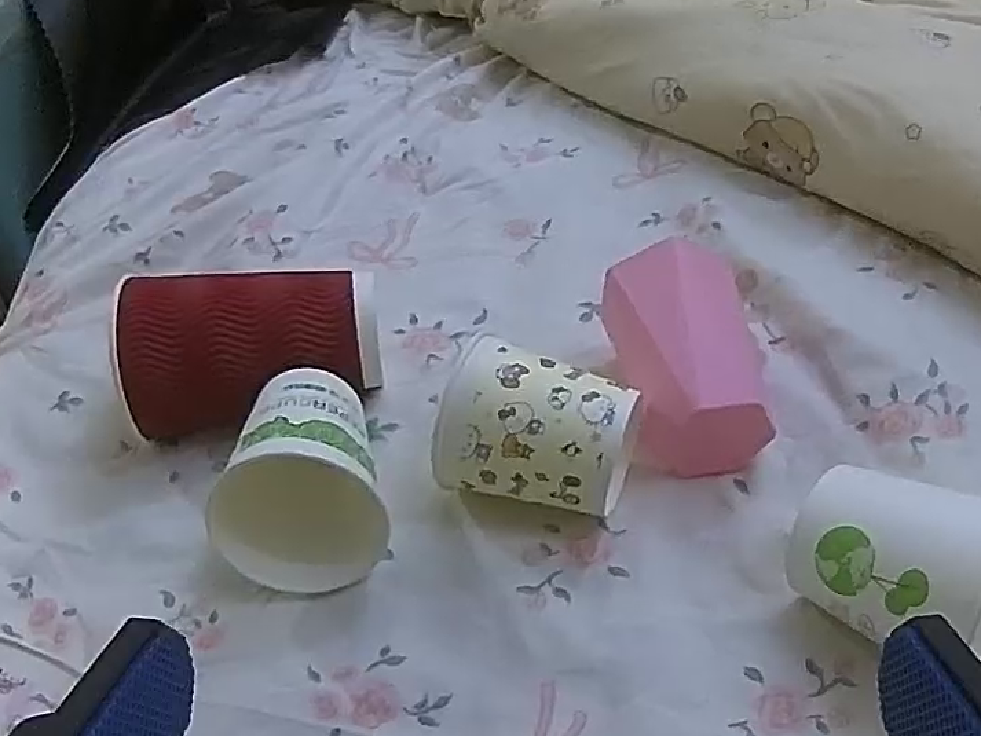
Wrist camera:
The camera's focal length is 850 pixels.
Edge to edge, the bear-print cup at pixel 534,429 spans 0.074 m.
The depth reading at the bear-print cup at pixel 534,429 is 0.323 m.
